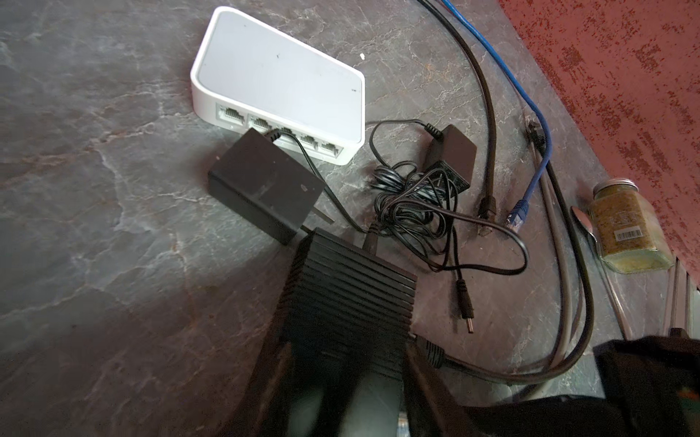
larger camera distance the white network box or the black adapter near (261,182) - the white network box
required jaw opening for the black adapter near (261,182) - 0.048 m
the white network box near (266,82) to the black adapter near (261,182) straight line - 0.064 m
